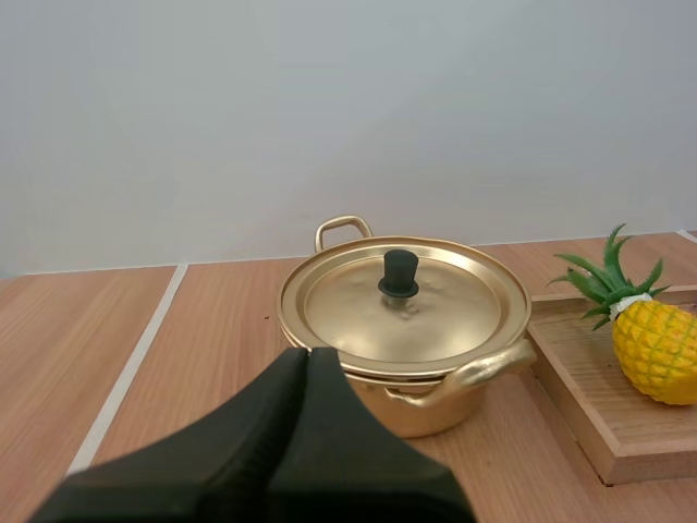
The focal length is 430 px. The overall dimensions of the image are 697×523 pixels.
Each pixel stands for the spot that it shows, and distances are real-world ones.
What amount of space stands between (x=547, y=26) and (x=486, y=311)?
0.307 metres

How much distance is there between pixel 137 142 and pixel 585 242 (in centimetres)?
52.0

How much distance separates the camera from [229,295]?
43.7 centimetres

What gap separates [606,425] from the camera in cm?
25.2

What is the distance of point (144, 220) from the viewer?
467 mm

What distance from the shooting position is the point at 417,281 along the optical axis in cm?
30.8

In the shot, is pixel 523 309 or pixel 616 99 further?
pixel 616 99

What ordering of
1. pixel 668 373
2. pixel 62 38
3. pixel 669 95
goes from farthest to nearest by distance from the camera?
pixel 669 95, pixel 62 38, pixel 668 373

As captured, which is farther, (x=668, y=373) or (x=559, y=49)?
(x=559, y=49)

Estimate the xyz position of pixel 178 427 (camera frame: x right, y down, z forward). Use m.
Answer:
(-0.121, 0.119, 0.290)

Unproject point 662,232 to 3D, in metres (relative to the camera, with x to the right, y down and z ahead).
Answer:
(0.392, -0.029, 0.535)

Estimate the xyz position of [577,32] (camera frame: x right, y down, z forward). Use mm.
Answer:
(220, -219, 413)

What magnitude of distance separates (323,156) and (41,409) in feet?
1.072

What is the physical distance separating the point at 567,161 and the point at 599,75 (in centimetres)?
9.2

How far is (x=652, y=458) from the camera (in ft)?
0.779

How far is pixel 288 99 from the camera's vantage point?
42.0 centimetres

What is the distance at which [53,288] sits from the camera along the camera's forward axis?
0.459m

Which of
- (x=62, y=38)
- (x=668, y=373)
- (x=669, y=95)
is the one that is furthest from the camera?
(x=669, y=95)

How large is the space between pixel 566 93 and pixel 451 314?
313mm

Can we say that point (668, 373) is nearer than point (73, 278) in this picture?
Yes

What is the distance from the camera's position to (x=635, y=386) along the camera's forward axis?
0.281 meters

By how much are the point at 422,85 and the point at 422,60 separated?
0.023 m

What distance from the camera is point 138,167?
1.439ft
